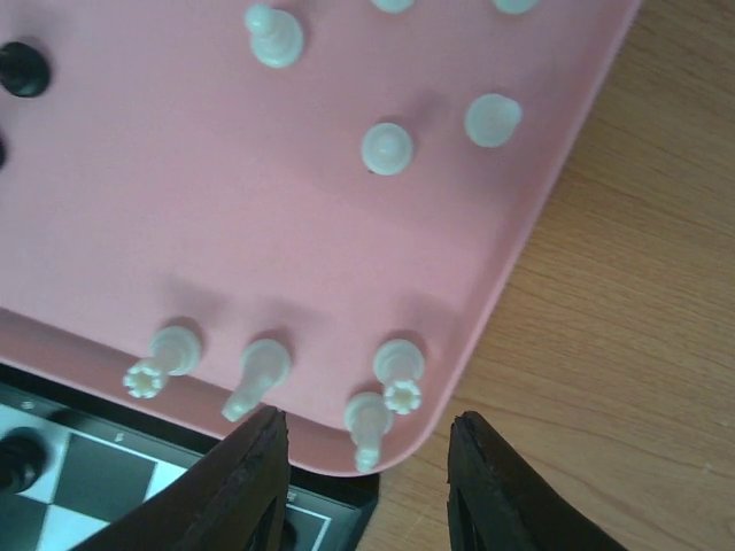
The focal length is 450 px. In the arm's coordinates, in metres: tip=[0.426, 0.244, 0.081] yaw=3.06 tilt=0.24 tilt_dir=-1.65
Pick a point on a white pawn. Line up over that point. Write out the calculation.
White pawn: pixel (277, 33)
Spot straight below the gripper: (374, 332)
Gap right in the picture ≈ -0.029 m
Gap up in the picture ≈ 0.094 m
Picture right, in the arm's axes = (cos(yaw), sin(yaw)) = (cos(3.06), sin(3.06)) = (-0.997, 0.082)
Picture up, in the arm's axes = (-sin(yaw), cos(yaw)) = (-0.082, -0.997)
Move = gap right × picture right + gap up × picture up = -0.029 × (-0.997, 0.082) + 0.094 × (-0.082, -0.997) = (0.021, -0.096) m
New position = tip + move = (0.426, 0.244) + (0.021, -0.096) = (0.447, 0.148) m
Distance to move = √(0.021² + (-0.096)²) = 0.098 m
Lined up to begin with (within 0.02 m)? 0.098 ≥ 0.02, so no
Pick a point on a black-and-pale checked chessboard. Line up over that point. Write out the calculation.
Black-and-pale checked chessboard: pixel (98, 479)
Spot straight below the gripper: (374, 332)
Gap right in the picture ≈ -0.098 m
Gap up in the picture ≈ -0.051 m
Picture right, in the arm's axes = (cos(yaw), sin(yaw)) = (cos(3.06), sin(3.06)) = (-0.997, 0.082)
Picture up, in the arm's axes = (-sin(yaw), cos(yaw)) = (-0.082, -0.997)
Move = gap right × picture right + gap up × picture up = -0.098 × (-0.997, 0.082) + (-0.051) × (-0.082, -0.997) = (0.102, 0.043) m
New position = tip + move = (0.426, 0.244) + (0.102, 0.043) = (0.528, 0.287) m
Distance to move = √(0.102² + 0.043²) = 0.111 m
Lined up to begin with (within 0.02 m)? 0.111 ≥ 0.02, so no
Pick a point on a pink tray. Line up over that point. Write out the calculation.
Pink tray: pixel (185, 178)
Spot straight below the gripper: (374, 332)
Gap right in the picture ≈ -0.062 m
Gap up in the picture ≈ 0.053 m
Picture right, in the arm's axes = (cos(yaw), sin(yaw)) = (cos(3.06), sin(3.06)) = (-0.997, 0.082)
Picture up, in the arm's axes = (-sin(yaw), cos(yaw)) = (-0.082, -0.997)
Move = gap right × picture right + gap up × picture up = -0.062 × (-0.997, 0.082) + 0.053 × (-0.082, -0.997) = (0.057, -0.058) m
New position = tip + move = (0.426, 0.244) + (0.057, -0.058) = (0.483, 0.186) m
Distance to move = √(0.057² + (-0.058)²) = 0.081 m
Lined up to begin with (within 0.02 m)? 0.081 ≥ 0.02, so no
